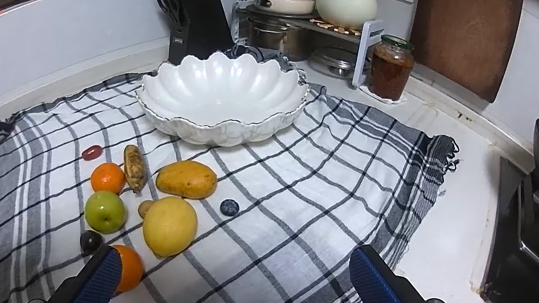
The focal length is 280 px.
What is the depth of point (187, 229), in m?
0.262
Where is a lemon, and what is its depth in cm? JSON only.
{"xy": [169, 226], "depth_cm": 25.3}
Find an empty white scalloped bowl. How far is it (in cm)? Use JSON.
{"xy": [222, 102], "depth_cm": 51.9}
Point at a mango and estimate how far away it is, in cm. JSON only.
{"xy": [186, 179], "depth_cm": 32.1}
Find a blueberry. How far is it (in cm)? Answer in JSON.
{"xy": [230, 208], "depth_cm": 31.4}
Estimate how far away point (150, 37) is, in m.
0.665
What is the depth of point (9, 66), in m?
0.449
